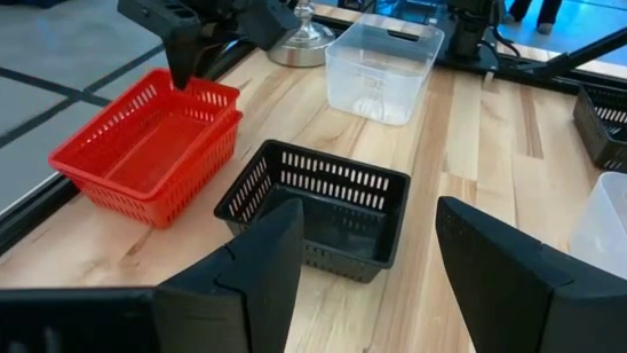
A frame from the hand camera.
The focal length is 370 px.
The physical width of the red basket comes out to 17 cm.
